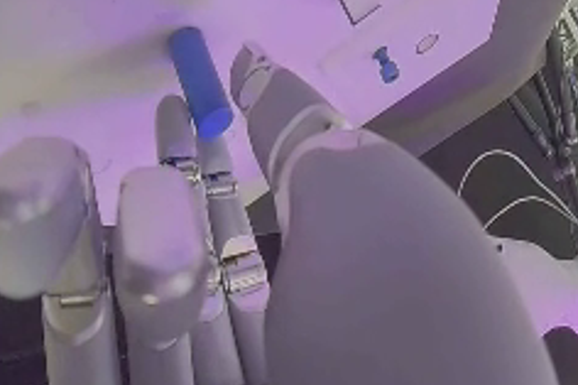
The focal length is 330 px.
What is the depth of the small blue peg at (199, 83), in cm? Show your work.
Physical span ≈ 4.5 cm
Edge pixels: (179, 28), (219, 136)
Span in pixels = √((219 - 179)² + (136 - 28)²) = 115 px
Distance from the camera = focal length × physical span / span in pixels = 330 × 4.5 / 115 = 12.9 cm
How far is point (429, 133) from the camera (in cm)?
57.7
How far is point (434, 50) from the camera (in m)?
0.279
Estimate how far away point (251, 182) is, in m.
0.369
